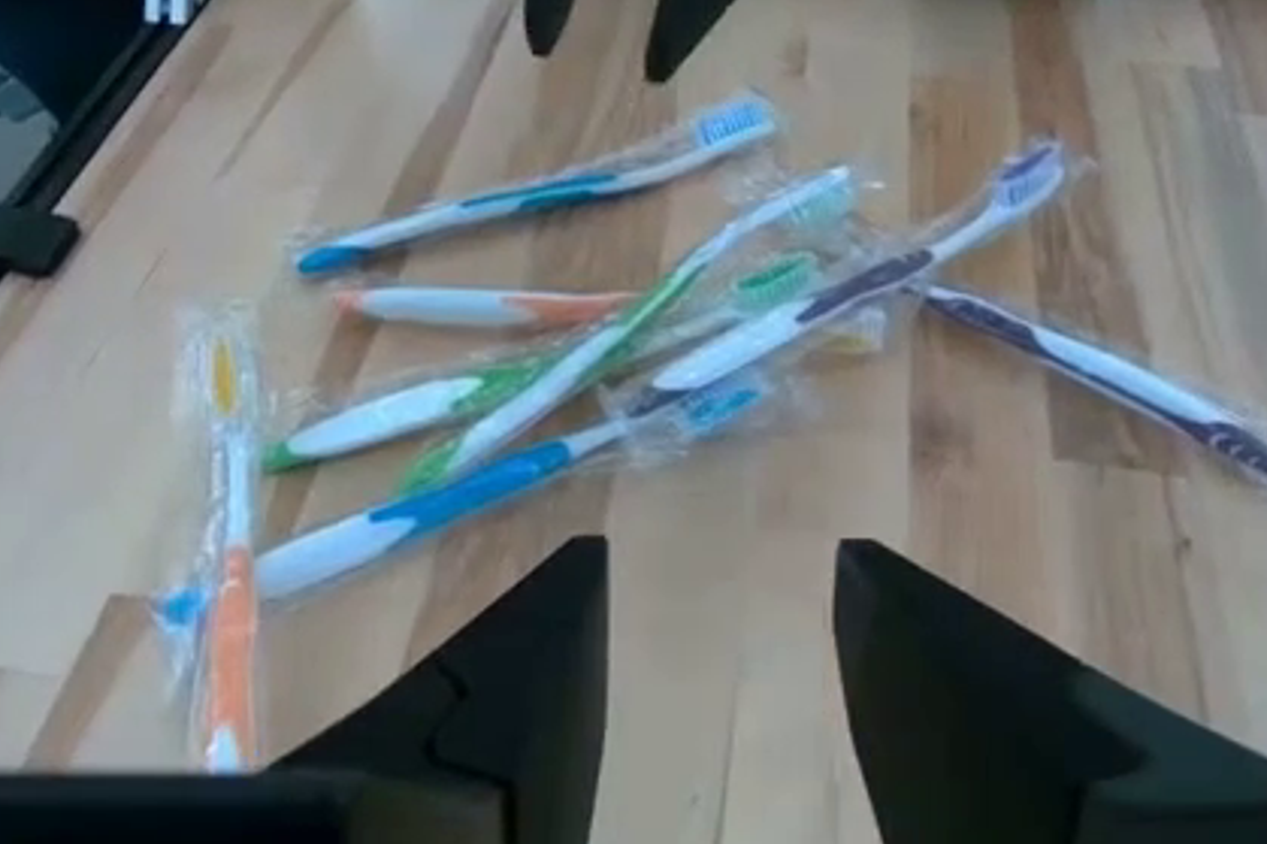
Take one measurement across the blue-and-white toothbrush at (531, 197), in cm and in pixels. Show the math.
True span ≈ 18.2 cm
Edges: (316, 274), (772, 113)
Span in the image = √((772 − 316)² + (274 − 113)²) = 484 px
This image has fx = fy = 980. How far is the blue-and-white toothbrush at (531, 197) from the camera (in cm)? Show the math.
Depth = focal length × true span ÷ span in the image = 980 × 18.2 ÷ 484 = 36.9 cm
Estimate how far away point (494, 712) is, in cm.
6.7
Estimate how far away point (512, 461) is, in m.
0.290
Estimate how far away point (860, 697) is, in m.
0.095
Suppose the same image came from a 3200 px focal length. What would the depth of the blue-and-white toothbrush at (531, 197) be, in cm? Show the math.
Depth = focal length × true span ÷ span in the image = 3200 × 18.2 ÷ 484 = 120.3 cm
